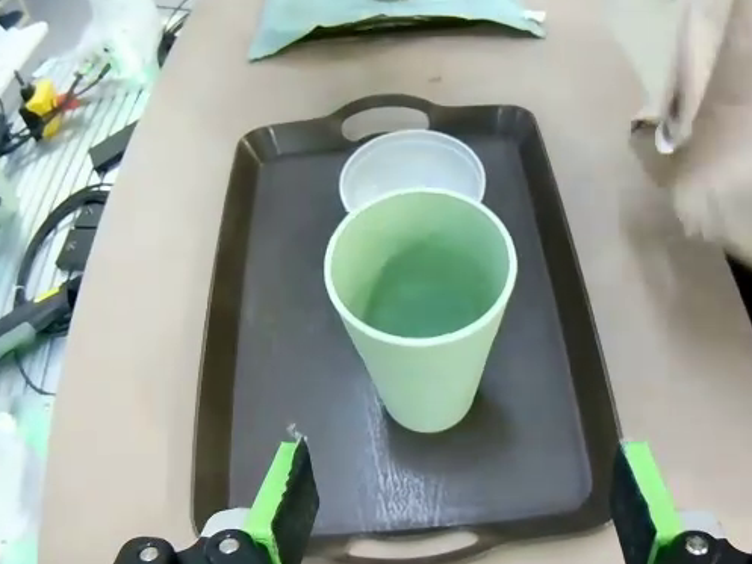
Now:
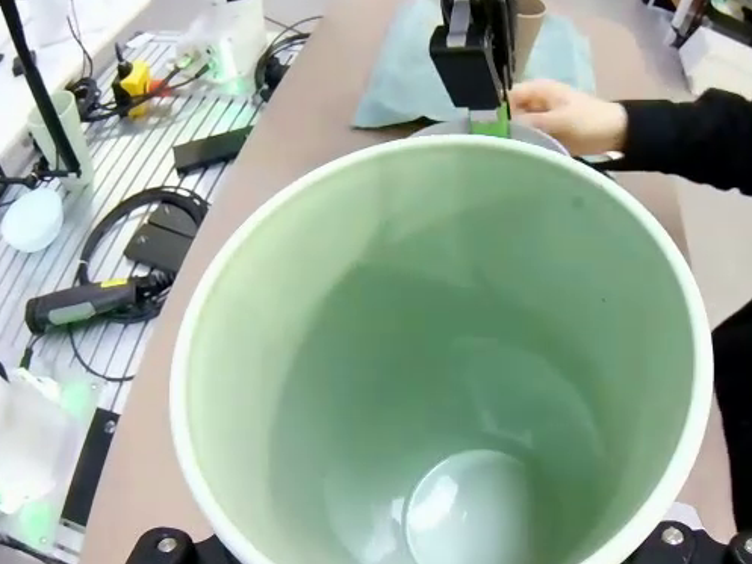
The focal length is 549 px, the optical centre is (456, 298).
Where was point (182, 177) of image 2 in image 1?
[103, 175]
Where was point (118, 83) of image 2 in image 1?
[24, 107]
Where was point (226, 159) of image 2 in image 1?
hidden
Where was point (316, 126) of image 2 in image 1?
[213, 71]
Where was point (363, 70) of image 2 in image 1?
[255, 10]
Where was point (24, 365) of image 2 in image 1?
out of view
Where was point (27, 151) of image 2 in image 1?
out of view
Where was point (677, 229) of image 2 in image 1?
[627, 71]
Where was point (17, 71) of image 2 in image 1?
out of view
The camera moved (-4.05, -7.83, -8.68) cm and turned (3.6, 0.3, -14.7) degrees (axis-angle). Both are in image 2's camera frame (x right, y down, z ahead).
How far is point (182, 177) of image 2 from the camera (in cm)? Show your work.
Match in image 1: (103, 175)
Lens distortion: too large to triangulate
Estimated depth ≈ 80.5 cm
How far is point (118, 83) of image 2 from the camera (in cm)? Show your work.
Match in image 1: (24, 107)
Lens distortion: too large to triangulate
Estimated depth ≈ 80.0 cm
